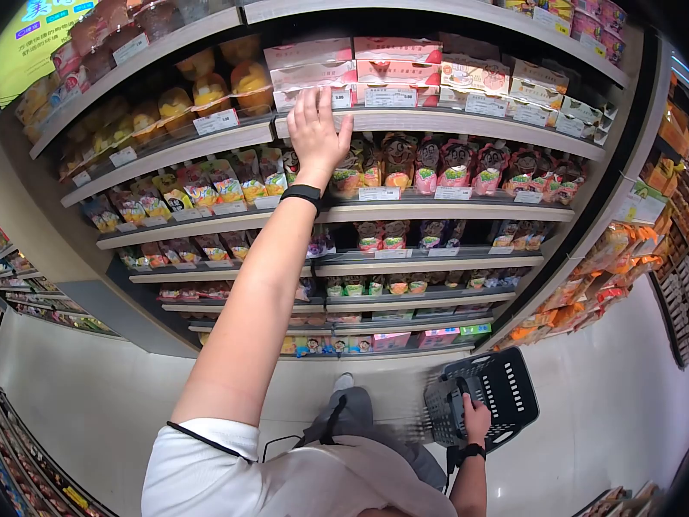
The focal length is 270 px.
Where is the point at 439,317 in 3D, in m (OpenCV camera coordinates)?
(0.427, 0.263, 1.113)

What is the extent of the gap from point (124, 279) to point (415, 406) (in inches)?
60.30

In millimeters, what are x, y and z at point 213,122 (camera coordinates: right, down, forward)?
(-252, -267, 421)

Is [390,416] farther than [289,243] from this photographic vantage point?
Yes

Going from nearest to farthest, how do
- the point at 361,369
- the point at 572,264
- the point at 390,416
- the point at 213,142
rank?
the point at 213,142 → the point at 572,264 → the point at 390,416 → the point at 361,369

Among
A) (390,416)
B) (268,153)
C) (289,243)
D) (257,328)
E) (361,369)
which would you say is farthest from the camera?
(361,369)

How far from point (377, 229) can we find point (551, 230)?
0.584m

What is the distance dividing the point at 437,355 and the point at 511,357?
20.27 inches

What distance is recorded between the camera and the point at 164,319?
1036mm

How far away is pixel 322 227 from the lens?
735 millimetres

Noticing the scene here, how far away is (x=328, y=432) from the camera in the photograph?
0.449 metres

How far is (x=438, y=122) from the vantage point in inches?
15.93

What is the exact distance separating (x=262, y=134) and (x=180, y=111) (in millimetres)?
201

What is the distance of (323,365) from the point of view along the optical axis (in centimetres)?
135.5

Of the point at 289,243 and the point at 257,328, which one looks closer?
the point at 257,328

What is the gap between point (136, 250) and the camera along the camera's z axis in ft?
2.480

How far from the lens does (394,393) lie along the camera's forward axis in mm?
1341

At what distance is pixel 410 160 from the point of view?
0.553m

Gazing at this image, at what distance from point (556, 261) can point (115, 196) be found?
1447 millimetres

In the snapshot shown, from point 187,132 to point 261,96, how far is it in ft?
0.583

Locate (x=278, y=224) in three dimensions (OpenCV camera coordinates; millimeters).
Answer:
(-88, -46, 348)

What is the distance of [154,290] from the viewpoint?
929 millimetres

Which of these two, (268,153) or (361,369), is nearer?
(268,153)
